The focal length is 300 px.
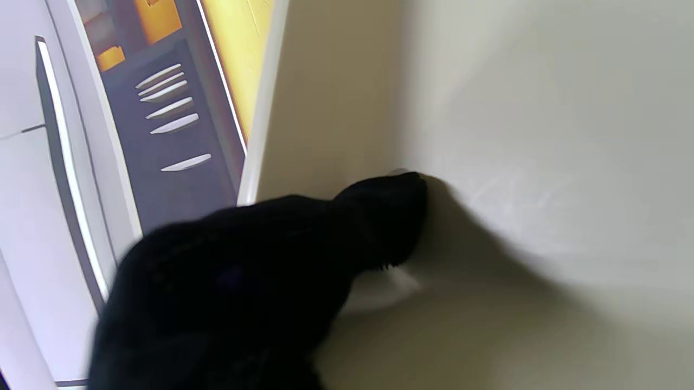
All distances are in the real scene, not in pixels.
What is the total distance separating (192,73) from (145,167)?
0.515 ft

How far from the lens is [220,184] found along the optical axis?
1.339ft

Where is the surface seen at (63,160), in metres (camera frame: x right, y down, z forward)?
(-0.410, -0.060, 0.442)

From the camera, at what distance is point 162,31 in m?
0.40

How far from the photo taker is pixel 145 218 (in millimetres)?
441

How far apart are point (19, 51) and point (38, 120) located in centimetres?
11.4

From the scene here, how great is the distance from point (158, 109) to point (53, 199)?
185 mm

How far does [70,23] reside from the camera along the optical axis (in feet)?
1.38

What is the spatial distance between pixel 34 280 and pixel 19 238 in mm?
60

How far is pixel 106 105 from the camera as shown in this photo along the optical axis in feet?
1.43

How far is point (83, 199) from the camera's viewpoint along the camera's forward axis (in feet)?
1.37

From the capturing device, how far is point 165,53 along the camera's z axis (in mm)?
402

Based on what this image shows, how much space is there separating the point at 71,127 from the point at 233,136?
27.0cm

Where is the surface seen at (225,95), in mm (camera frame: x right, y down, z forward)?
(-143, -137, 387)

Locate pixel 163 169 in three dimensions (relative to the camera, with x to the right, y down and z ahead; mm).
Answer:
(-250, -45, 430)

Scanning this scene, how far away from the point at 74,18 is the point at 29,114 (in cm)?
17.0

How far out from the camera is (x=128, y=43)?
41.2 centimetres

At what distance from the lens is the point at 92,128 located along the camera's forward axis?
440 mm
